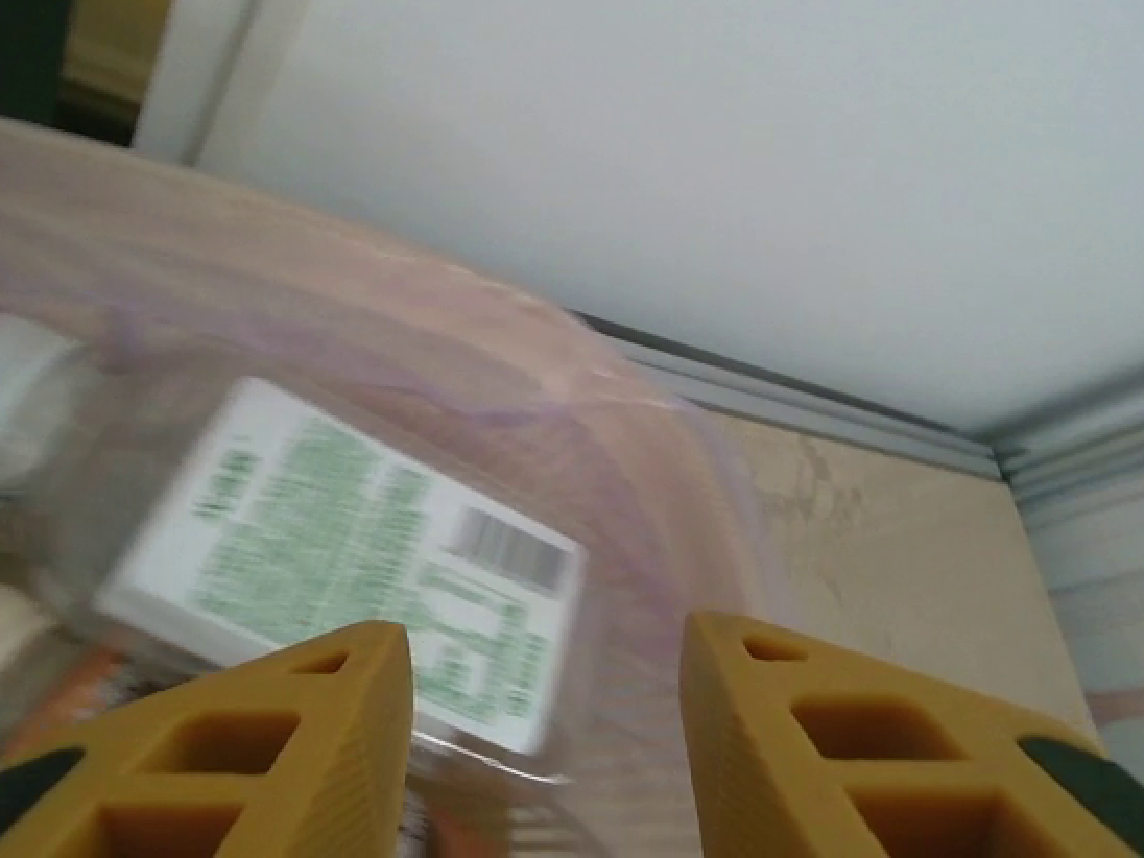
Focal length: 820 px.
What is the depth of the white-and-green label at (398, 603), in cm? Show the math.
Physical span ≈ 9.7 cm
Edges: (167, 488), (555, 682)
Apparent span = √((555 − 167)² + (682 − 488)²) = 434 px
Distance from the camera = focal length × physical span ÷ apparent span = 820 × 9.7 ÷ 434 = 18.3 cm
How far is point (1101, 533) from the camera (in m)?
0.877
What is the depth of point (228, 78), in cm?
48.7
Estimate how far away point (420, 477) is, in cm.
19.9
